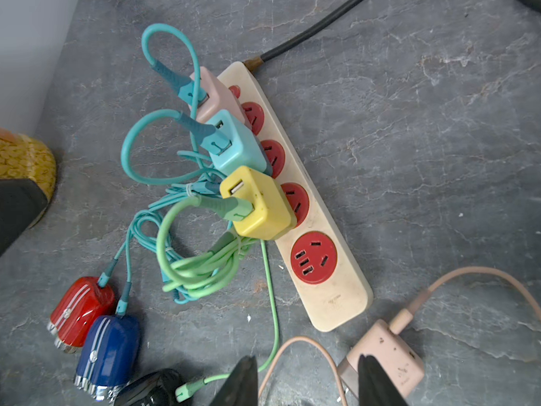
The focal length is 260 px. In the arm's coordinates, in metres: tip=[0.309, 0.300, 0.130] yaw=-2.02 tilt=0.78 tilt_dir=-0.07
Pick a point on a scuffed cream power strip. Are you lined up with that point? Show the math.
Scuffed cream power strip: pixel (336, 299)
Going straight down, the gripper lands at: (361, 327)
Gap right in the picture ≈ -0.013 m
Gap up in the picture ≈ 0.020 m
Picture right, in the arm's axes = (cos(yaw), sin(yaw)) = (cos(-2.02), sin(-2.02)) = (-0.434, -0.901)
Picture up, in the arm's axes = (-sin(yaw), cos(yaw)) = (0.901, -0.434)
Move = gap right · picture right + gap up · picture up = -0.013 · (-0.434, -0.901) + 0.020 · (0.901, -0.434) = (0.024, 0.003) m
New position = tip + move = (0.309, 0.300) + (0.024, 0.003) = (0.333, 0.303) m
Length of the move = √(0.024² + 0.003²) = 0.024 m
Lined up (within 0.02 m)? 0.024 ≥ 0.02, so no
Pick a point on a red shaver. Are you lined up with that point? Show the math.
Red shaver: pixel (81, 307)
Going straight down, the gripper lands at: (361, 327)
Gap right in the picture ≈ -0.288 m
Gap up in the picture ≈ 0.009 m
Picture right, in the arm's axes = (cos(yaw), sin(yaw)) = (cos(-2.02), sin(-2.02)) = (-0.434, -0.901)
Picture up, in the arm's axes = (-sin(yaw), cos(yaw)) = (0.901, -0.434)
Move = gap right · picture right + gap up · picture up = -0.288 · (-0.434, -0.901) + 0.009 · (0.901, -0.434) = (0.133, 0.256) m
New position = tip + move = (0.309, 0.300) + (0.133, 0.256) = (0.442, 0.556) m
Length of the move = √(0.133² + 0.256²) = 0.288 m
Lined up (within 0.02 m)? 0.288 ≥ 0.02, so no
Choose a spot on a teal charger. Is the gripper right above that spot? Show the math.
Teal charger: pixel (238, 149)
Going straight down, the gripper lands at: (361, 327)
Gap right in the picture ≈ -0.064 m
Gap up in the picture ≈ 0.111 m
Picture right, in the arm's axes = (cos(yaw), sin(yaw)) = (cos(-2.02), sin(-2.02)) = (-0.434, -0.901)
Picture up, in the arm's axes = (-sin(yaw), cos(yaw)) = (0.901, -0.434)
Move = gap right · picture right + gap up · picture up = -0.064 · (-0.434, -0.901) + 0.111 · (0.901, -0.434) = (0.128, 0.009) m
New position = tip + move = (0.309, 0.300) + (0.128, 0.009) = (0.437, 0.309) m
Length of the move = √(0.128² + 0.009²) = 0.128 m
Lined up (within 0.02 m)? 0.128 ≥ 0.02, so no
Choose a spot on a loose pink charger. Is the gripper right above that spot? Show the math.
Loose pink charger: pixel (390, 350)
Going straight down, the gripper lands at: (361, 327)
Gap right in the picture ≈ 0.022 m
Gap up in the picture ≈ -0.009 m
Picture right, in the arm's axes = (cos(yaw), sin(yaw)) = (cos(-2.02), sin(-2.02)) = (-0.434, -0.901)
Picture up, in the arm's axes = (-sin(yaw), cos(yaw)) = (0.901, -0.434)
Move = gap right · picture right + gap up · picture up = 0.022 · (-0.434, -0.901) + (-0.009) · (0.901, -0.434) = (-0.018, -0.016) m
New position = tip + move = (0.309, 0.300) + (-0.018, -0.016) = (0.291, 0.284) m
Length of the move = √((-0.018)² + (-0.016)²) = 0.024 m
Lined up (within 0.02 m)? 0.024 ≥ 0.02, so no
